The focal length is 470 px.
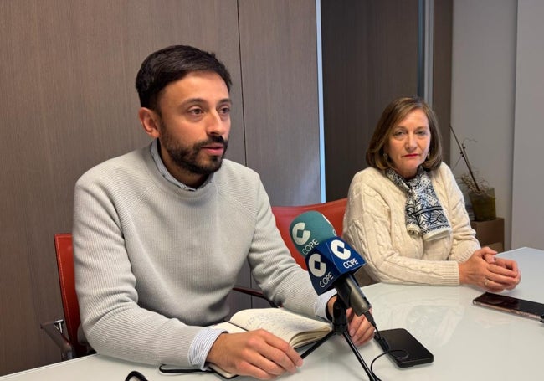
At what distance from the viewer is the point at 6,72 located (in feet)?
6.22

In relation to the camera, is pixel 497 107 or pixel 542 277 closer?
pixel 542 277

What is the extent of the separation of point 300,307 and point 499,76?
9.67 ft

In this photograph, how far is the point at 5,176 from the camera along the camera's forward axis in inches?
75.7

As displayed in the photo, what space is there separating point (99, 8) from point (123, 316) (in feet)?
5.15

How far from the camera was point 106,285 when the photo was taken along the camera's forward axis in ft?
3.59

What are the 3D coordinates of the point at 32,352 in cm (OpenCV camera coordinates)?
(-104, 70, 203)

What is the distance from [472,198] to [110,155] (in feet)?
8.38

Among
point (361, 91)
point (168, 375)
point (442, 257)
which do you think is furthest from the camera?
point (361, 91)

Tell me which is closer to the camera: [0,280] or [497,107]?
[0,280]

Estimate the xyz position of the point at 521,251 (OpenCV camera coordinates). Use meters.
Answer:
(0.95, 0.23, 1.78)

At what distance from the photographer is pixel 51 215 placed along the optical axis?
204cm

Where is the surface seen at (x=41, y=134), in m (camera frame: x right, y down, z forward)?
(-0.98, -0.24, 1.99)

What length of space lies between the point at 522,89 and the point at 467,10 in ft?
2.69

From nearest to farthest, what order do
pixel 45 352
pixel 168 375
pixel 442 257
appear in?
pixel 168 375
pixel 442 257
pixel 45 352

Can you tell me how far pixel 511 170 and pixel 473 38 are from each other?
3.44ft

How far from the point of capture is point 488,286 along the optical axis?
1.37 meters

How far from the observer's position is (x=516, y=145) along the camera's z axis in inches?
129

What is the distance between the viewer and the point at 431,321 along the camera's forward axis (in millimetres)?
1178

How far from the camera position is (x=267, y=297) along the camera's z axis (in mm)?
1446

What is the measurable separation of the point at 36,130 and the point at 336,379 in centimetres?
166

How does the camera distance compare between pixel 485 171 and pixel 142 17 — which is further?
pixel 485 171

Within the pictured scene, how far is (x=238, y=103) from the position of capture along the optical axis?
101 inches
